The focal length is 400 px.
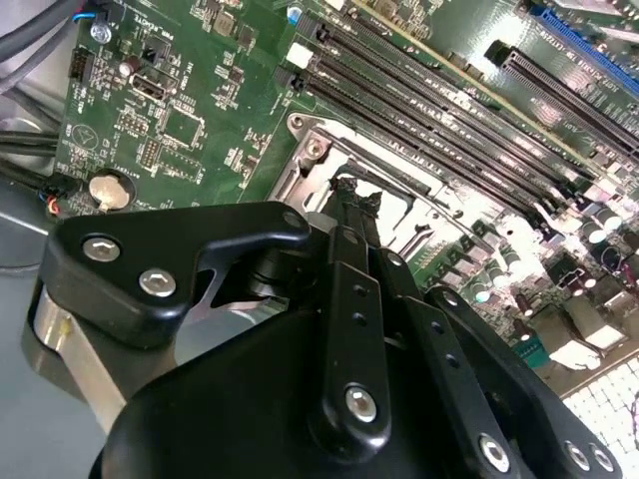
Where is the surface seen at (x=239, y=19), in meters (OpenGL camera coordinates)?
(-0.031, 0.087, -0.157)

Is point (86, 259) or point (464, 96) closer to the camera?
point (86, 259)

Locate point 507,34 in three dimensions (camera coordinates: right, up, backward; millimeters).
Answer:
(75, 81, -155)

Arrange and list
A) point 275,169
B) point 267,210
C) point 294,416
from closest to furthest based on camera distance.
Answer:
point 294,416
point 267,210
point 275,169

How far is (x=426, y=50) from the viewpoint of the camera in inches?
6.27

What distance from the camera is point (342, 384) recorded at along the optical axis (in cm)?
6.4

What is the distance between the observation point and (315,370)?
7.0 cm

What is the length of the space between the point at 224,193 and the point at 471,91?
12.5 centimetres

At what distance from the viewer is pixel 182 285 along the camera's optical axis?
0.07 meters

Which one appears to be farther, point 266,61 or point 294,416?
point 266,61

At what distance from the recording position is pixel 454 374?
7.8cm

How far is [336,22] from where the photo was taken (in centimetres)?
15.2

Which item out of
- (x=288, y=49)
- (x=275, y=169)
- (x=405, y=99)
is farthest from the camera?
(x=275, y=169)

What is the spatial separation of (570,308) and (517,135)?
0.387 ft

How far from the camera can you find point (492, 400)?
0.09 m

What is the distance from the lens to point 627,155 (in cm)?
17.1

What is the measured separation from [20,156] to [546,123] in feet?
0.87

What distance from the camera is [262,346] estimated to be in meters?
0.07

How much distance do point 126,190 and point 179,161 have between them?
32 millimetres

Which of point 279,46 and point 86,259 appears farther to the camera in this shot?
point 279,46

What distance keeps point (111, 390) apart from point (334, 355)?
3.7 cm

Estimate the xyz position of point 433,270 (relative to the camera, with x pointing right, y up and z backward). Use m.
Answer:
(0.066, -0.019, -0.226)

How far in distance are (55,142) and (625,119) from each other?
0.27 meters
